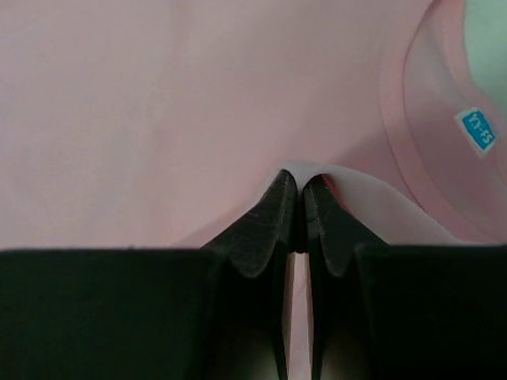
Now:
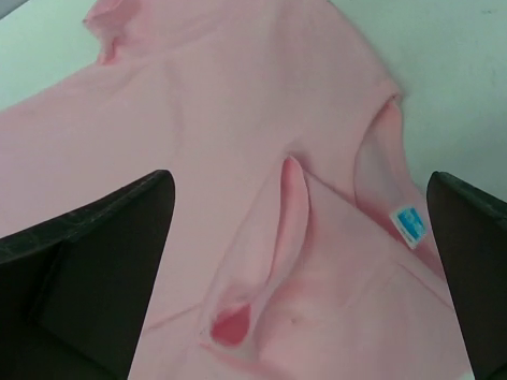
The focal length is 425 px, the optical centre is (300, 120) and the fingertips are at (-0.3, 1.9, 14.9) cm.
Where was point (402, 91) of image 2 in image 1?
out of view
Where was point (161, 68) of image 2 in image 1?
out of view
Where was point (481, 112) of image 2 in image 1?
out of view
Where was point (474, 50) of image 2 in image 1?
out of view
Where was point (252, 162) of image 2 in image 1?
[273, 61]
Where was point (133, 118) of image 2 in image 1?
[121, 7]
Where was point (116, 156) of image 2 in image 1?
[100, 54]
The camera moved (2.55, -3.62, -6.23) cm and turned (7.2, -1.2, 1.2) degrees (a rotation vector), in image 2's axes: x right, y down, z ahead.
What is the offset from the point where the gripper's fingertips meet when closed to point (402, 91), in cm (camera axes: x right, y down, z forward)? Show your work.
Match in image 1: out of view, so can't triangulate
Estimated depth ≈ 31.4 cm
Right of the camera = (x - centre x) · depth / focal length = (402 - 300) · 31.4 / 425 = 7.5 cm
Down from the camera = (y - centre y) · depth / focal length = (91 - 120) · 31.4 / 425 = -2.1 cm
Offset = (right, down, depth) - fingertips = (7.5, -2.1, 31.4) - (-0.3, 1.9, 14.9) = (7.8, -4.0, 16.5) cm
Is that point where the fingertips would close? no
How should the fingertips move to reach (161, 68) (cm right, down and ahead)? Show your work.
Match in image 1: out of view, so can't triangulate
Estimated depth ≈ 35.6 cm
Right of the camera ≈ -11.7 cm
Down from the camera ≈ -4.5 cm
Offset = (right, down, depth) - fingertips = (-11.7, -4.5, 35.6) - (-0.3, 1.9, 14.9) = (-11.4, -6.4, 20.7) cm
Is that point where the fingertips would close? no
